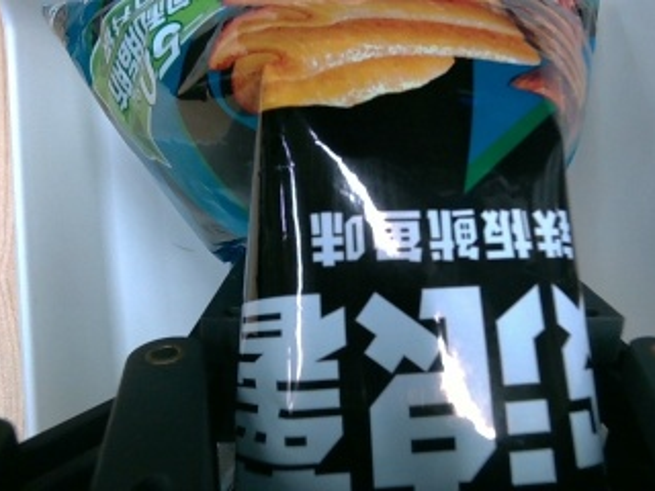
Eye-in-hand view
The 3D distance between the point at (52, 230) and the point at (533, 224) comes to 15 cm.
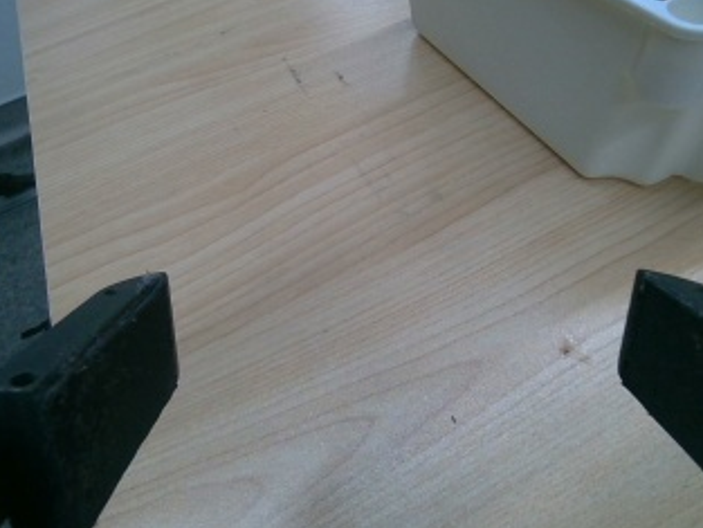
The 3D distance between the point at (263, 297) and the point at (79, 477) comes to 12 cm.
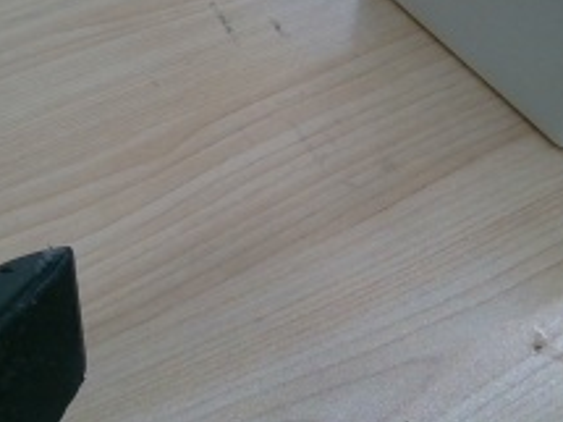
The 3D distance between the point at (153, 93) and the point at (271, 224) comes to 9 cm.
